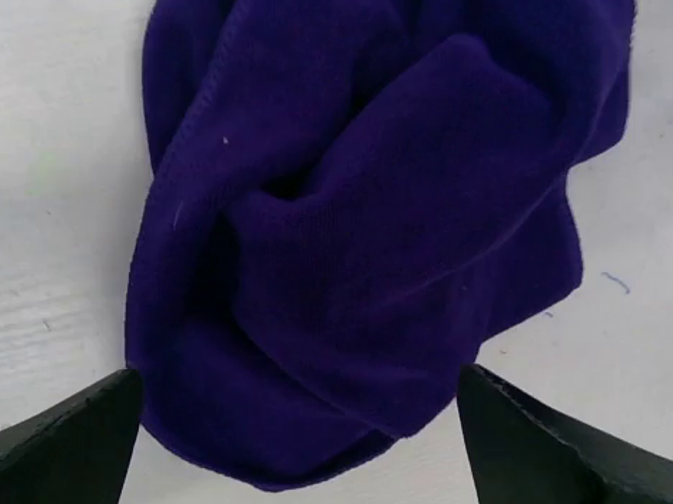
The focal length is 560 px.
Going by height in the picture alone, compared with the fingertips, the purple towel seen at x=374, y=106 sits higher.
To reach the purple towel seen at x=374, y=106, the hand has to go right.
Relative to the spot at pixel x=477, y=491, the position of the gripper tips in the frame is higher.
